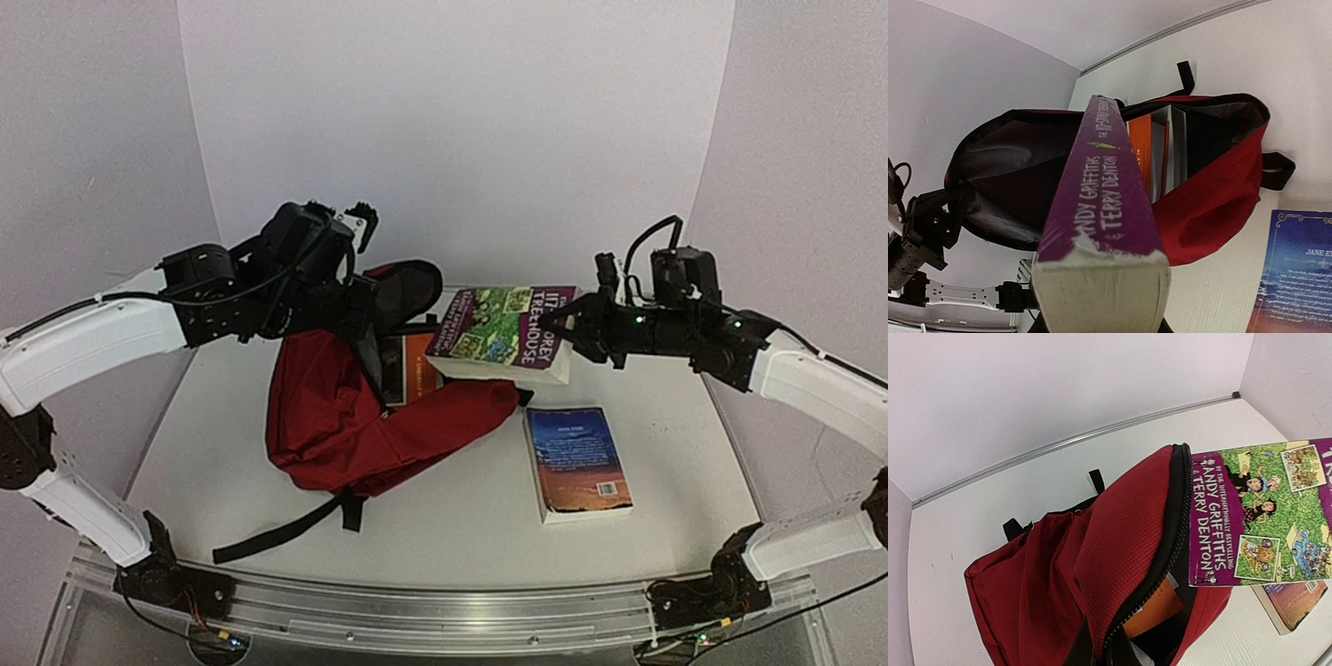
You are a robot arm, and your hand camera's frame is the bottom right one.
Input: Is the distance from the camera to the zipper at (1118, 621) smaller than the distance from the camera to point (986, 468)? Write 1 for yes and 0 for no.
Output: 1
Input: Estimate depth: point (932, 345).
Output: 0.307 metres
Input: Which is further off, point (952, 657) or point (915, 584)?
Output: Point (915, 584)
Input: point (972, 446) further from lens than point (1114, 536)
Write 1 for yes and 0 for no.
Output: 1
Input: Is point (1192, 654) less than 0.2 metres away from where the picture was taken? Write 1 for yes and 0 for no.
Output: 0
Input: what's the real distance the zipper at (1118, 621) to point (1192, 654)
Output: 0.350 metres
